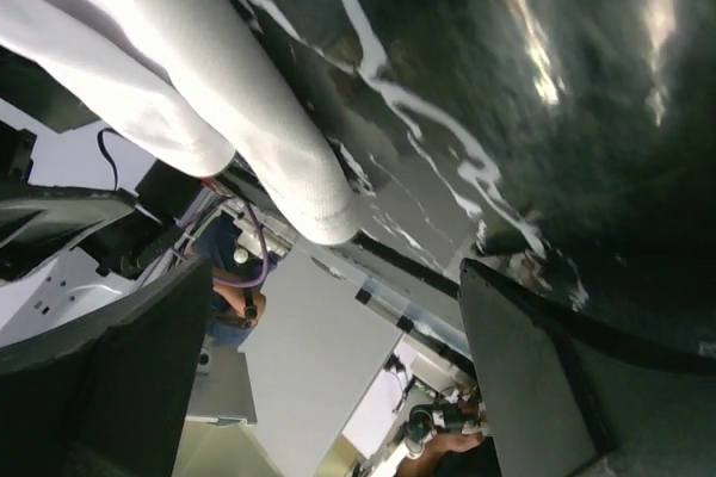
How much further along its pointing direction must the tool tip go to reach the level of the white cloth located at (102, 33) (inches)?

2.1 inches.

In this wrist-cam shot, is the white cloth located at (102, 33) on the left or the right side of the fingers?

Left.

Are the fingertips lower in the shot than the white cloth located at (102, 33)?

Yes.

